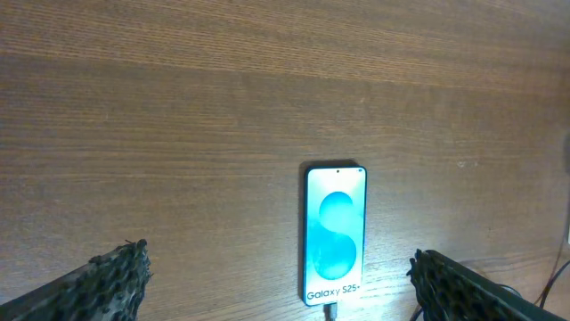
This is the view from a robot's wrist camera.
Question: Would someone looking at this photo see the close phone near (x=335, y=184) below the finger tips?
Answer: no

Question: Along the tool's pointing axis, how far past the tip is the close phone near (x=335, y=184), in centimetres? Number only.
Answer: 20.5

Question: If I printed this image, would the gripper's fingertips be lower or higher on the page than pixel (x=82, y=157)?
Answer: lower

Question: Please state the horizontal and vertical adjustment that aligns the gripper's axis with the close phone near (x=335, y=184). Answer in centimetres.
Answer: right 5.5, then down 9.1

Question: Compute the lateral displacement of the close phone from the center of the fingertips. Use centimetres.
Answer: right 5.5

